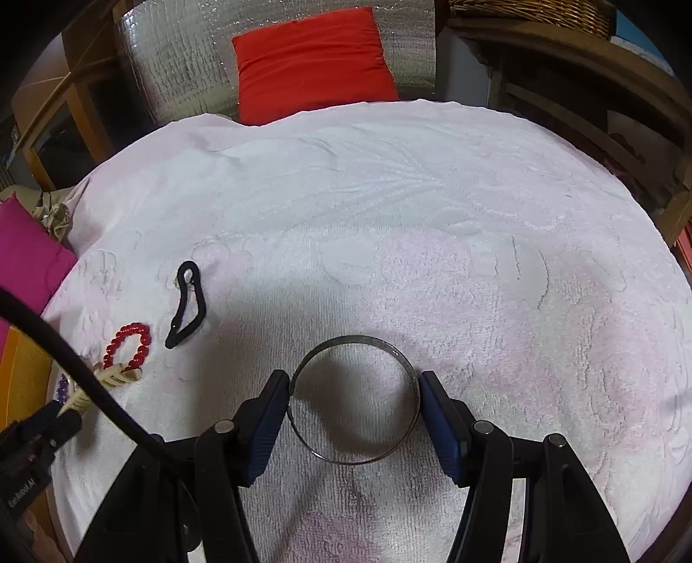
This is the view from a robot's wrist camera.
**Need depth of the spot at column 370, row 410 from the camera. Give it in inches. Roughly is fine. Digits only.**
5

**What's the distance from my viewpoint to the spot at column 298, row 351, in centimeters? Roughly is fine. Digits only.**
14

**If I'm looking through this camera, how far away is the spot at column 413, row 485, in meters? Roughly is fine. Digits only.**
0.10

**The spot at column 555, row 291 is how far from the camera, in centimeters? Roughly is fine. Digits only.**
14

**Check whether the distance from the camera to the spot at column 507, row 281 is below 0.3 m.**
yep

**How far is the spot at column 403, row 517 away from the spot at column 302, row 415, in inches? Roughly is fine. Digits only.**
3

